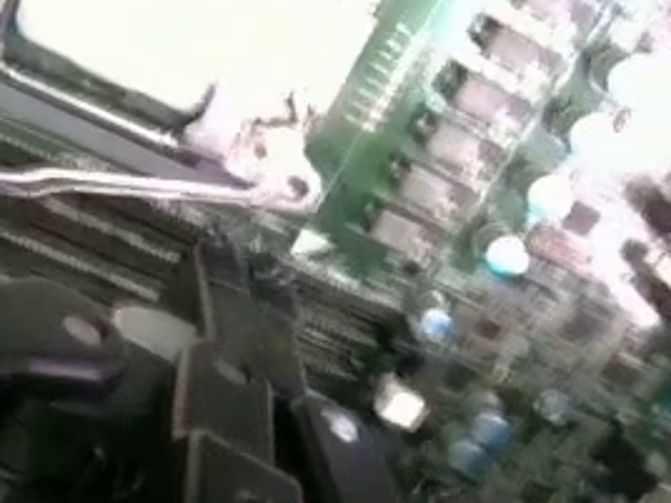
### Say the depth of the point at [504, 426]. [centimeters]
24

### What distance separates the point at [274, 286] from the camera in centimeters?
16

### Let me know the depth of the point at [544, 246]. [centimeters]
23

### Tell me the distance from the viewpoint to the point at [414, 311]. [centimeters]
23

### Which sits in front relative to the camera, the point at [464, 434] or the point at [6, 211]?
point at [6, 211]

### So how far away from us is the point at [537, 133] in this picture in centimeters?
22

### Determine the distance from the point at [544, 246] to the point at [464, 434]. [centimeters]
5

